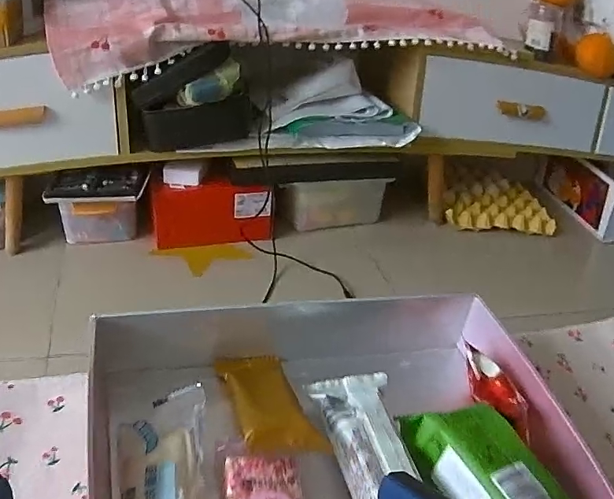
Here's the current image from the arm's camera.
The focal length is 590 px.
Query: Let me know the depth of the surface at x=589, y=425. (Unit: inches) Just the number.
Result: 14.0
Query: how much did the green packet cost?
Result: Can't tell from the photo.
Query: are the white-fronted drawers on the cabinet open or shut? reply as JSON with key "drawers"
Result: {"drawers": "shut"}
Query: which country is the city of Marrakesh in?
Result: Marrakesh is in Morocco.
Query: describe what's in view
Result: An open box holding several packaged items sits on a tiled floor in front of a low wooden cabinet with white drawers and storage boxes underneath.
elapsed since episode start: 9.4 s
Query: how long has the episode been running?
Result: It has been running for 9.4 s.
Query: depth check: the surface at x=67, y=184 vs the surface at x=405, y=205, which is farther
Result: surface at x=405, y=205
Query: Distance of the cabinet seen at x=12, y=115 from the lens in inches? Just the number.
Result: 34.6
